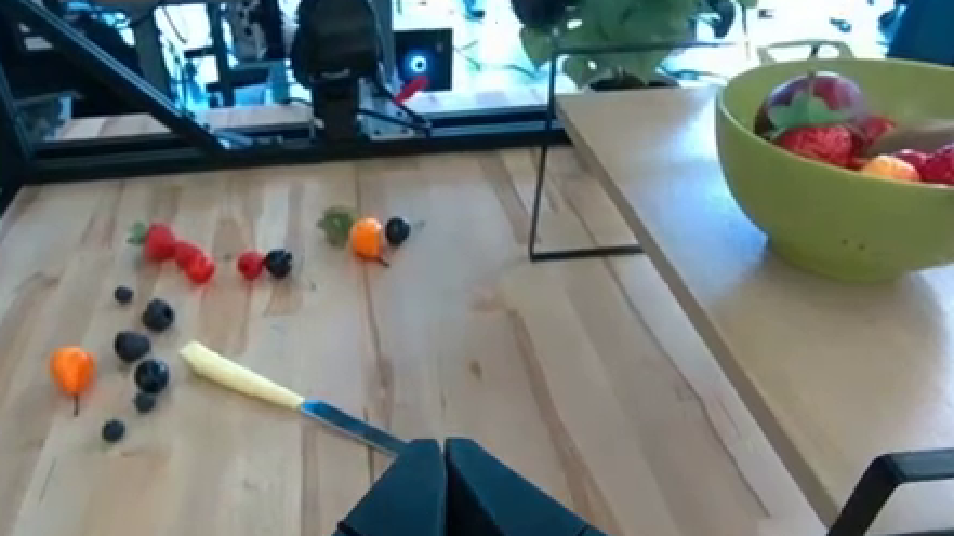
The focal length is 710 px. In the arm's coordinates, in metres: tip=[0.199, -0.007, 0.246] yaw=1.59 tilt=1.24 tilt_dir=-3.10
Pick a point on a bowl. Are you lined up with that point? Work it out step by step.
Bowl: pixel (864, 230)
Spot straight below the gripper: below the picture
Gap right in the picture ≈ 0.180 m
Gap up in the picture ≈ 0.181 m
Picture right, in the arm's axes = (cos(yaw), sin(yaw)) = (cos(1.59), sin(1.59)) = (-0.019, 1.000)
Picture up, in the arm's axes = (-sin(yaw), cos(yaw)) = (-1.000, -0.019)
Move = gap right × picture right + gap up × picture up = 0.180 × (-0.019, 1.000) + 0.181 × (-1.000, -0.019) = (-0.184, 0.177) m
New position = tip + move = (0.199, -0.007) + (-0.184, 0.177) = (0.015, 0.170) m
Distance to move = √((-0.184)² + 0.177²) = 0.255 m
Lined up (within 0.02 m)? 0.255 ≥ 0.02, so no
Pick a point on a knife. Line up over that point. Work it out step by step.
Knife: pixel (226, 372)
Spot straight below the gripper: below the picture
Gap right in the picture ≈ -0.147 m
Gap up in the picture ≈ 0.314 m
Picture right, in the arm's axes = (cos(yaw), sin(yaw)) = (cos(1.59), sin(1.59)) = (-0.019, 1.000)
Picture up, in the arm's axes = (-sin(yaw), cos(yaw)) = (-1.000, -0.019)
Move = gap right × picture right + gap up × picture up = -0.147 × (-0.019, 1.000) + 0.314 × (-1.000, -0.019) = (-0.311, -0.153) m
New position = tip + move = (0.199, -0.007) + (-0.311, -0.153) = (-0.112, -0.160) m
Distance to move = √((-0.311)² + (-0.153)²) = 0.347 m
Lined up before moving (within 0.02 m)? 0.347 ≥ 0.02, so no
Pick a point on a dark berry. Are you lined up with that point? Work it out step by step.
Dark berry: pixel (154, 372)
Spot straight below the gripper: below the picture
Gap right in the picture ≈ -0.196 m
Gap up in the picture ≈ 0.309 m
Picture right, in the arm's axes = (cos(yaw), sin(yaw)) = (cos(1.59), sin(1.59)) = (-0.019, 1.000)
Picture up, in the arm's axes = (-sin(yaw), cos(yaw)) = (-1.000, -0.019)
Move = gap right × picture right + gap up × picture up = -0.196 × (-0.019, 1.000) + 0.309 × (-1.000, -0.019) = (-0.305, -0.202) m
New position = tip + move = (0.199, -0.007) + (-0.305, -0.202) = (-0.106, -0.209) m
Distance to move = √((-0.305)² + (-0.202)²) = 0.366 m
Lined up (within 0.02 m)? 0.366 ≥ 0.02, so no
